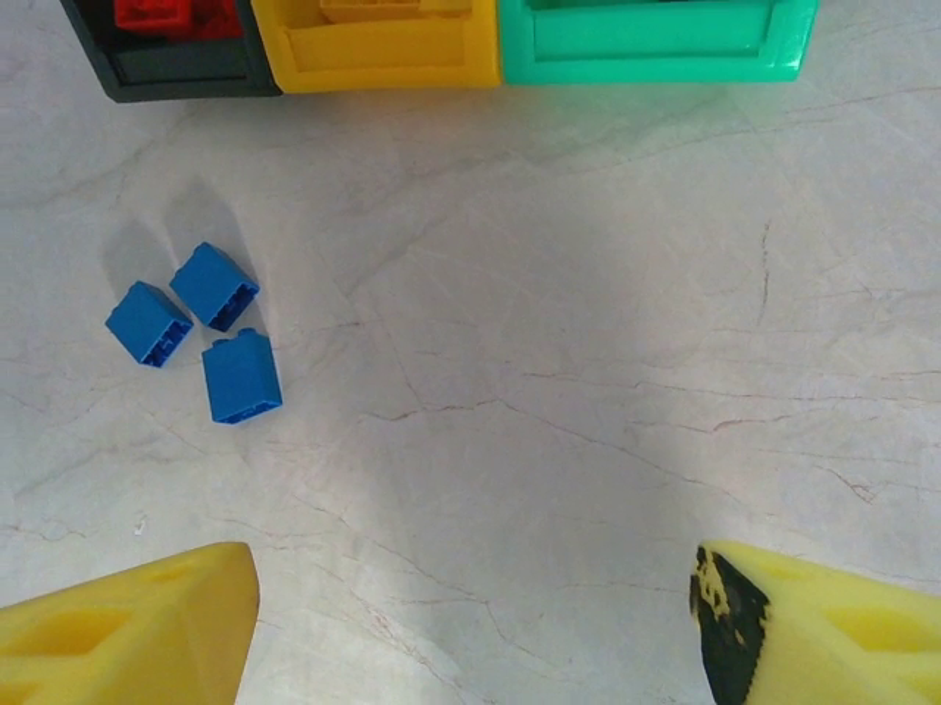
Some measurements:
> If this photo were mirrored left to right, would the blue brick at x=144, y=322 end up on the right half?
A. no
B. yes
B
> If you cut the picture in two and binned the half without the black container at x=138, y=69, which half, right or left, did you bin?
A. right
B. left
A
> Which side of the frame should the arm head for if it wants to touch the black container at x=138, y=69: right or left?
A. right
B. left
B
